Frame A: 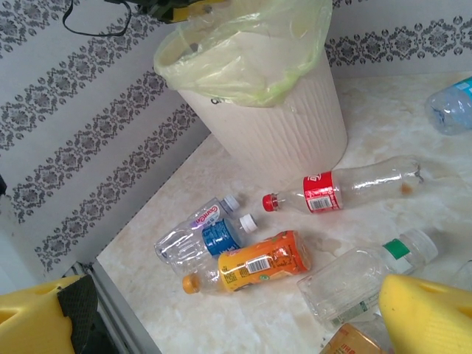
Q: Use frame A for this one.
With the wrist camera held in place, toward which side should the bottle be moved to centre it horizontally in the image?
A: Left.
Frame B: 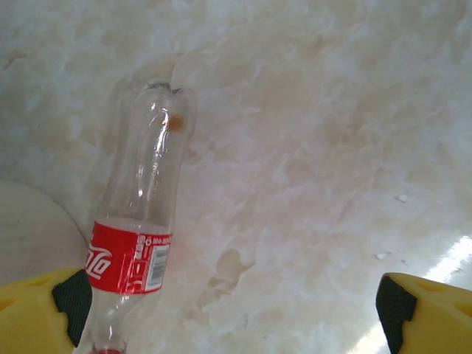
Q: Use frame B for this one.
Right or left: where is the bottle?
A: Left.
